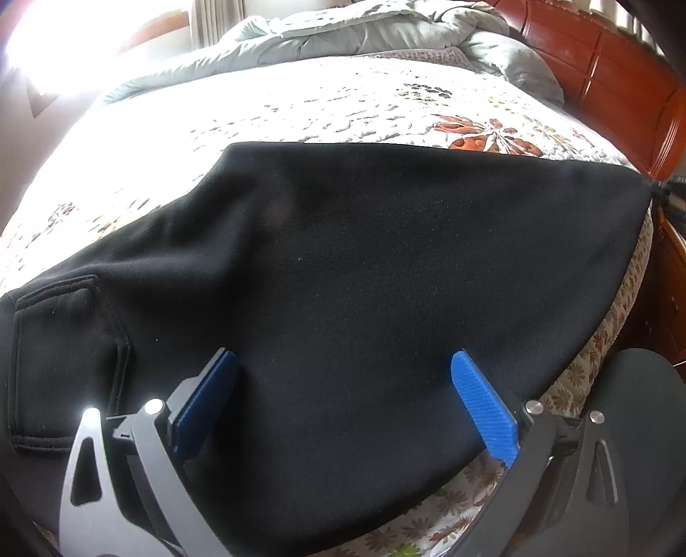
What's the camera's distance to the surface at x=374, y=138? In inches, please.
8.7 inches

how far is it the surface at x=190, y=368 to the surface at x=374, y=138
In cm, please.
23.3 centimetres

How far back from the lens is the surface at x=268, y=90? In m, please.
0.369 metres

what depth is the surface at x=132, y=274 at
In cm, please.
10.6 centimetres

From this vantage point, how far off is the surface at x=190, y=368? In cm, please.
9.5 centimetres

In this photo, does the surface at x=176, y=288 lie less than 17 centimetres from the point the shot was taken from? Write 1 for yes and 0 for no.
1

